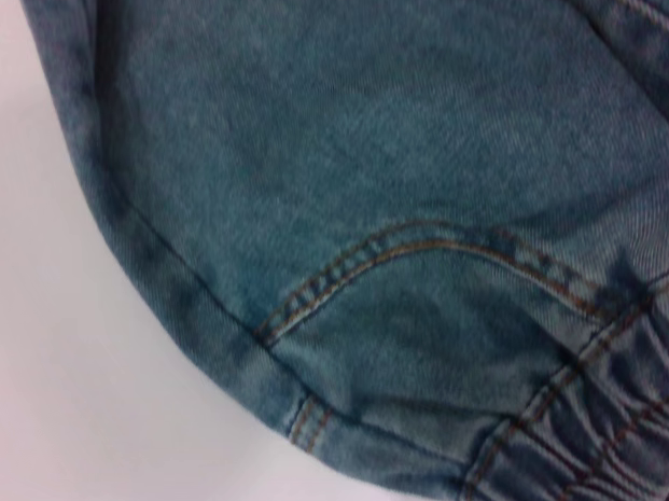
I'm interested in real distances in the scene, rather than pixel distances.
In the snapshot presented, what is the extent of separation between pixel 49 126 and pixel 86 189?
32 millimetres

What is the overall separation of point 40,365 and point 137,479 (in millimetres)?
60

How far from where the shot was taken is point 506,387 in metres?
0.233

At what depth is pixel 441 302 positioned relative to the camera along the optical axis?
236mm

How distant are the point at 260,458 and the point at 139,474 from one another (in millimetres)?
46

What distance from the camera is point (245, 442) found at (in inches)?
9.29

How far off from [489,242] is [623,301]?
0.047 m

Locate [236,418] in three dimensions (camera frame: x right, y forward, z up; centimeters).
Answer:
(-3.5, 23.7, -6.1)

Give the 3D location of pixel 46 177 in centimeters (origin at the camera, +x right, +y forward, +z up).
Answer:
(-11.5, 26.6, 2.9)

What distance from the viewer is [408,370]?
23.8 cm

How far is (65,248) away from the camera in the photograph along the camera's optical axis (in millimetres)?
261

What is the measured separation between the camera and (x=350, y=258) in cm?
24.4

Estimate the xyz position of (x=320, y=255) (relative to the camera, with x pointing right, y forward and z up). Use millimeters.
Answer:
(-5, 246, -2)

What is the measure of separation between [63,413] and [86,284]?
0.163ft

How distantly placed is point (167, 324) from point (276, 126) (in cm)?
8.5

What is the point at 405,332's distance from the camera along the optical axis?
239 millimetres

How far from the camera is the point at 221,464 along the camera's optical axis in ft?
0.773

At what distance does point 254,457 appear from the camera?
23.5 centimetres
